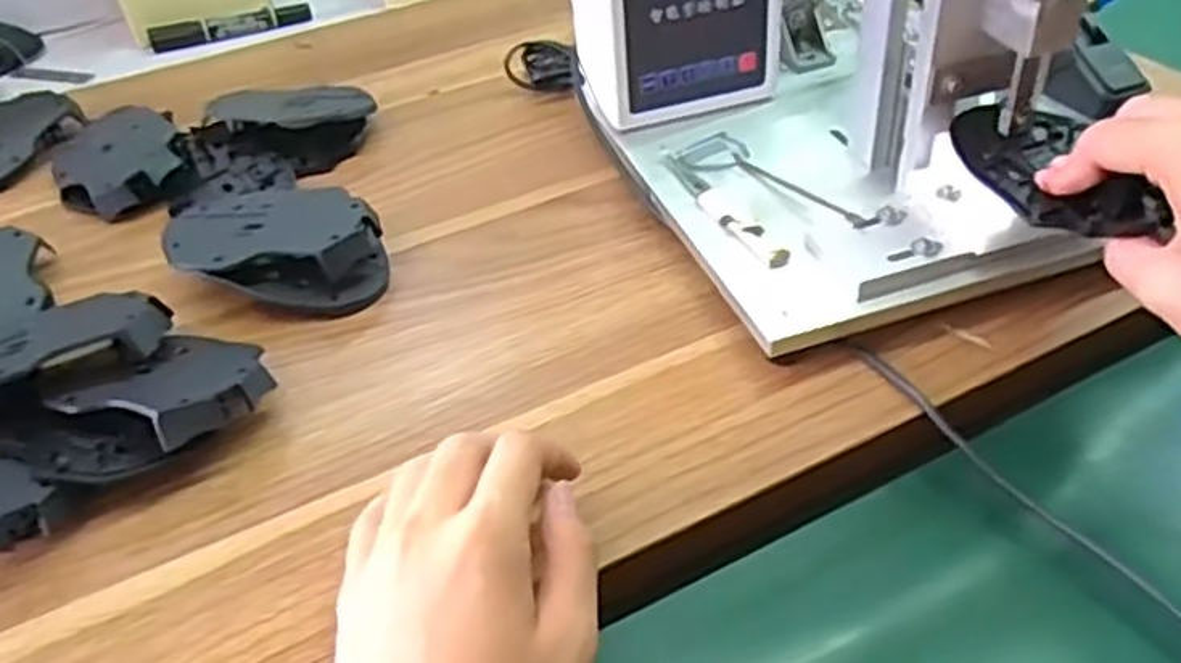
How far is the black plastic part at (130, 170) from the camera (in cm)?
62.1
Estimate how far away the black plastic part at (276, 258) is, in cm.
53.0
